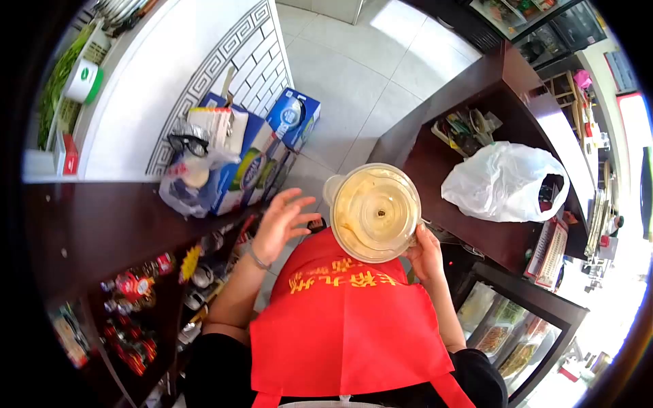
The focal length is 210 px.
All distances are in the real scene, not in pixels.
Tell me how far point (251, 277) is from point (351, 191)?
0.23 meters

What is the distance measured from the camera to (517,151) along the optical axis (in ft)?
1.02

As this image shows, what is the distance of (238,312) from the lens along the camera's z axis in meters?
0.29

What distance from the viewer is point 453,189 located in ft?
1.55

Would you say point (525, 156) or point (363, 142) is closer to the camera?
point (525, 156)

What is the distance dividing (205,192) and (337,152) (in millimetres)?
942

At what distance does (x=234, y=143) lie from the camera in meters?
0.47

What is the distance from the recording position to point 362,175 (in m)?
0.35

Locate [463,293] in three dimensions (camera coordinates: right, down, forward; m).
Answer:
(0.783, 0.629, 1.031)

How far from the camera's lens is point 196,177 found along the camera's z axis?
0.41m

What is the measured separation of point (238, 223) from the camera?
0.70 meters

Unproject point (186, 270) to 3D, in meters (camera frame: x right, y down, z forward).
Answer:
(-0.349, 0.177, 0.359)

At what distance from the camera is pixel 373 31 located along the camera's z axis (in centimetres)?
126.7

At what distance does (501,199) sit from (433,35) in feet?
5.79

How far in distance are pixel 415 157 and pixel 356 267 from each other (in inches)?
15.56

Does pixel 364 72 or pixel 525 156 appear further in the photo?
pixel 364 72

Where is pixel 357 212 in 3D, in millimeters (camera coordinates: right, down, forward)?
(28, 30, 334)

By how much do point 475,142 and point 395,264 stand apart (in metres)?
0.43

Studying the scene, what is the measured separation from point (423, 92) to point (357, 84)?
1.682 ft

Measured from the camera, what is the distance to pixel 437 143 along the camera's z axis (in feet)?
1.97
